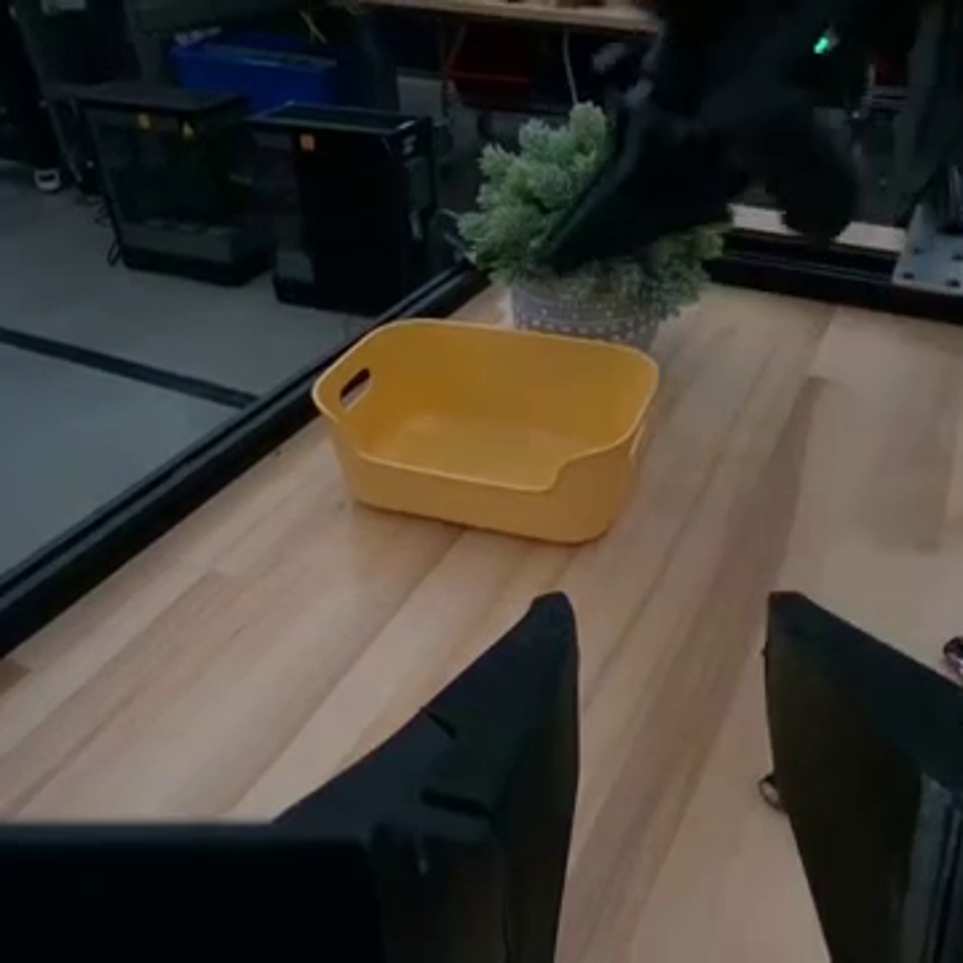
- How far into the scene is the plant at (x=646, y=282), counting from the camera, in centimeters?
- Roughly 47.7 centimeters
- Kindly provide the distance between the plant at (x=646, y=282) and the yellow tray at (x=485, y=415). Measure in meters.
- Roughly 0.115 meters
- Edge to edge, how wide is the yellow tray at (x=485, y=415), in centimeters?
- Roughly 15.7 centimeters
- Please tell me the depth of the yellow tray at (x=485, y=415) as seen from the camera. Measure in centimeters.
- Roughly 47.9 centimeters
